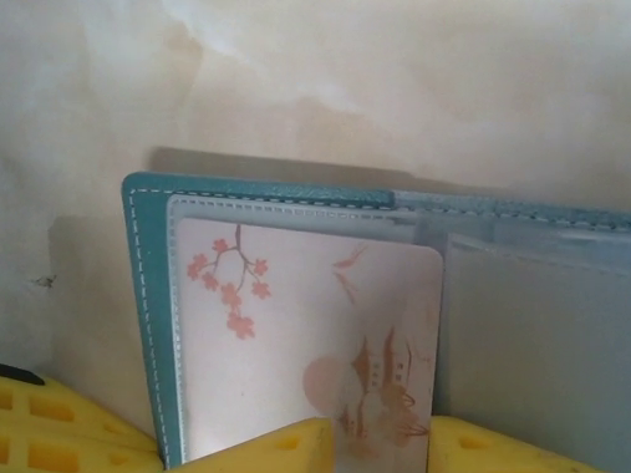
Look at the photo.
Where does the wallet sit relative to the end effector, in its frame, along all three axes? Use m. right: 0.038m, up: 0.024m, back: 0.001m
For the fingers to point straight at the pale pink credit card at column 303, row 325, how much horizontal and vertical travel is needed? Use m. left: 0.014m, up: 0.020m
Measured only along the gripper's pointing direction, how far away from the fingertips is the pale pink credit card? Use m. 0.009m
